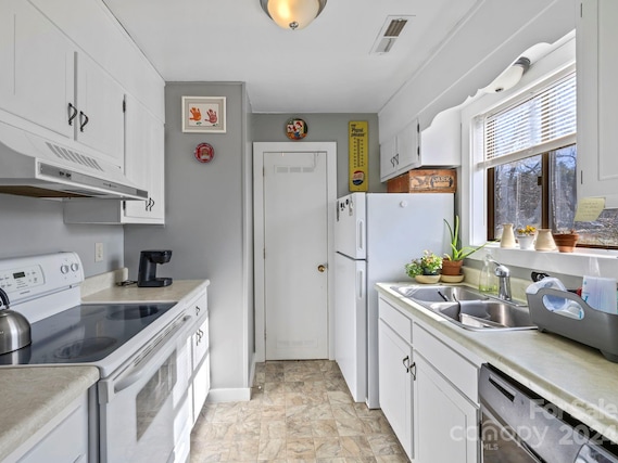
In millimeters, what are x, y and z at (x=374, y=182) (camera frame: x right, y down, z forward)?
(651, -493, 3439)

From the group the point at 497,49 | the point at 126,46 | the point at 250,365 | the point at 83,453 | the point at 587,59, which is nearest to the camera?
the point at 83,453

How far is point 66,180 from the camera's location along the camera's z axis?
113 centimetres

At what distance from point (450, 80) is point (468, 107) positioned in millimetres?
484

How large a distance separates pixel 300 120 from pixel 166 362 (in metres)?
2.56

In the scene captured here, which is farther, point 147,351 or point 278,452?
point 278,452

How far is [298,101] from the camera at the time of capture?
10.00 feet

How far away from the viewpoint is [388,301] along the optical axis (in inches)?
85.4

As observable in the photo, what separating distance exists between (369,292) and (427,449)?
1.04m

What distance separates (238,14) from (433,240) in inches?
75.0

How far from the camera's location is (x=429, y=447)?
5.20 feet

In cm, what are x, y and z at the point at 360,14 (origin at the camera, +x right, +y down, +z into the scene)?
(27, -115, 180)

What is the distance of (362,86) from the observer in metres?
2.74

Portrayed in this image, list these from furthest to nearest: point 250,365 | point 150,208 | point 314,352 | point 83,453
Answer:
point 314,352, point 250,365, point 150,208, point 83,453

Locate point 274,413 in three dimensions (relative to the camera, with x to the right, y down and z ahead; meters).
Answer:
(-0.25, 1.31, 2.43)

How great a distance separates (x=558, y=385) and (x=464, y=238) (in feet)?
5.54

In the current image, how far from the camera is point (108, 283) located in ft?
7.37

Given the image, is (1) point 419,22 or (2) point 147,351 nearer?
(2) point 147,351

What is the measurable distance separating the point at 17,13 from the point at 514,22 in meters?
1.92

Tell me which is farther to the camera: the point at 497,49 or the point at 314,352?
the point at 314,352

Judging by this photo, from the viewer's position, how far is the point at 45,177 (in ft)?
3.39

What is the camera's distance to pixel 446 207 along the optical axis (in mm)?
2510

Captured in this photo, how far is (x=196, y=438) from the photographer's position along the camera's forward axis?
2130mm
